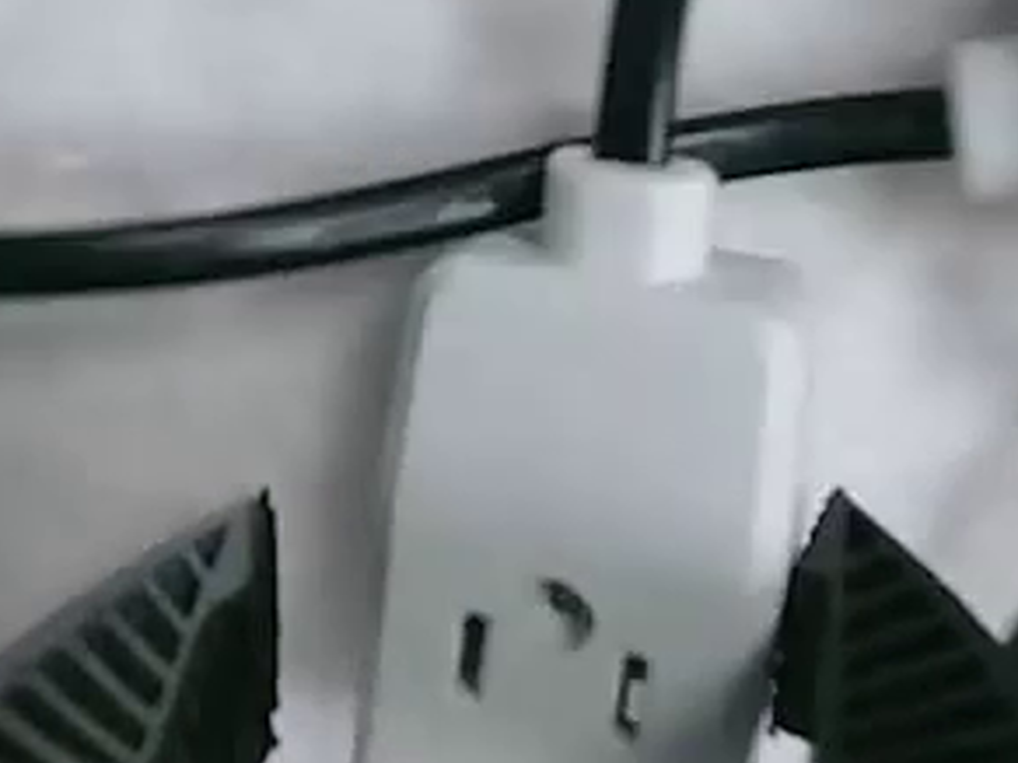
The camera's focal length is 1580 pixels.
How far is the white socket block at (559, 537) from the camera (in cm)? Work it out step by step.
Physical size: about 2.9 cm
Edge pixels: (391, 511), (785, 574)
Size in the image = sqrt((785 - 391)^2 + (574 - 511)^2) = 399 px
Depth = focal length * physical size / size in the image = 1580 * 2.9 / 399 = 11.5 cm
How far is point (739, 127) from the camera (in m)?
0.120
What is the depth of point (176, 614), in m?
0.110
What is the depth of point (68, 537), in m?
0.139
